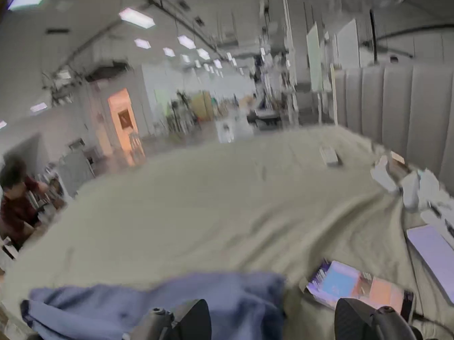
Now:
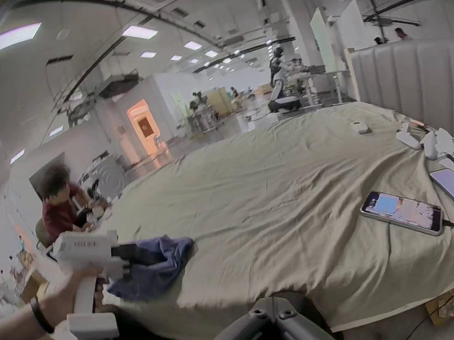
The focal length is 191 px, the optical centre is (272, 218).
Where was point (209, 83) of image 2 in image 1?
[195, 84]
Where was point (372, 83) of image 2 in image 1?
[354, 107]
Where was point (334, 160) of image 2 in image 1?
[288, 200]
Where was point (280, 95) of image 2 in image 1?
[260, 107]
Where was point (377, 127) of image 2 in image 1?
[350, 158]
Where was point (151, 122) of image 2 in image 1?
[131, 115]
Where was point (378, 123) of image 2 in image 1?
[351, 154]
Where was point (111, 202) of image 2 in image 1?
[66, 200]
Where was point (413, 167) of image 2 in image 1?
[385, 221]
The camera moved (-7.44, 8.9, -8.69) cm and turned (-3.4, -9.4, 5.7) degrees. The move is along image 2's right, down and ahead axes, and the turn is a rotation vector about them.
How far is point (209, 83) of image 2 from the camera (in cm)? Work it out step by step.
In image 1: (195, 84)
Lens distortion: too large to triangulate
Depth by eye ≈ 573.8 cm
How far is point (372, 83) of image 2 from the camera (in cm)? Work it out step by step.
In image 1: (354, 107)
Lens distortion: too large to triangulate
Depth by eye ≈ 76.4 cm
